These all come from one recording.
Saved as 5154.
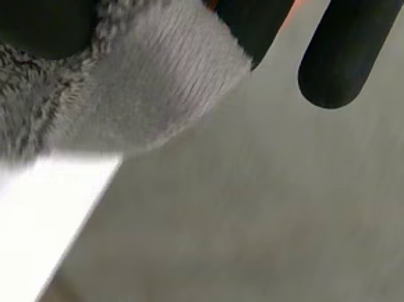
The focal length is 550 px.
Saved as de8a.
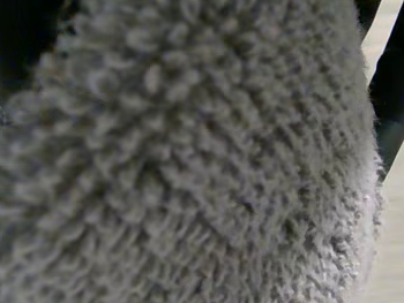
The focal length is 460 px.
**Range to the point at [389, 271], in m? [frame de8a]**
0.499 meters.

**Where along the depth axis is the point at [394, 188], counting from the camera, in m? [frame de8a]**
The point at [394, 188] sits about 0.527 meters away.

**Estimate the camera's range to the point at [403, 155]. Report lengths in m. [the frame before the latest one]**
That's 0.833 meters.

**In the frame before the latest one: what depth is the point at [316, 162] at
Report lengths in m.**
The camera is 0.886 meters from the point at [316, 162].

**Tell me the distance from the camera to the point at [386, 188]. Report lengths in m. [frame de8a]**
Close to 0.528 meters.

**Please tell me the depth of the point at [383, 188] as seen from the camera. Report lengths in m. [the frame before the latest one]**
The depth is 0.883 meters.

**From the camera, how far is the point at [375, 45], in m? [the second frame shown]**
Maybe 0.586 meters.

